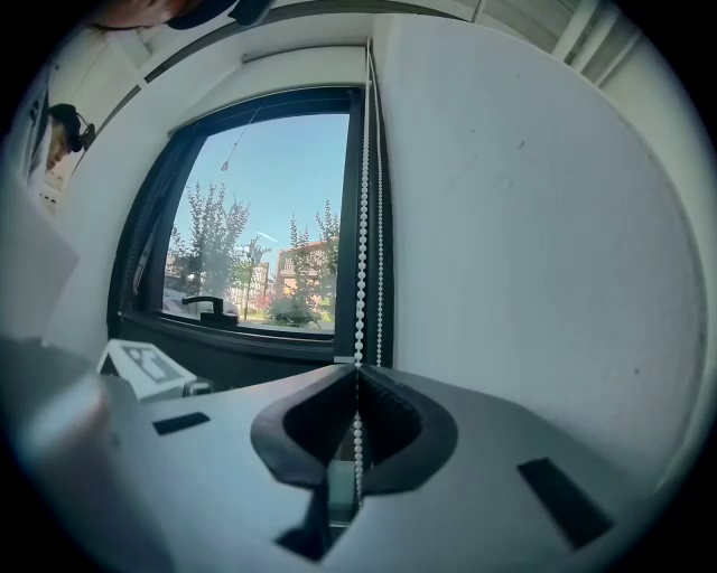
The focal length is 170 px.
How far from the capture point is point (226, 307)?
0.372 metres

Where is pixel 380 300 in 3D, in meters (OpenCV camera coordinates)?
(0.028, 0.021, 0.220)

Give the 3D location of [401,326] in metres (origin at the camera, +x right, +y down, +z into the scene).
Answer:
(0.053, 0.052, 0.202)

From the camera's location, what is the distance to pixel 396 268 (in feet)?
0.761

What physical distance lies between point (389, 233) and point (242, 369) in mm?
334

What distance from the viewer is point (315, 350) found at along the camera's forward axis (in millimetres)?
242

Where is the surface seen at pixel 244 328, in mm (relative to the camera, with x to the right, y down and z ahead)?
(-260, 101, 338)

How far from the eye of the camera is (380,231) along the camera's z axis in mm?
236

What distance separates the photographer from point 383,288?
0.731ft

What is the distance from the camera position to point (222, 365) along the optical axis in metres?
0.243

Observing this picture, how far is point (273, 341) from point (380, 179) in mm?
319

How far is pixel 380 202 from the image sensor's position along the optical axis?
24.4 cm

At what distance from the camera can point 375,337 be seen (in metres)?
0.212

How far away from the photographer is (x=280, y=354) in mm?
238
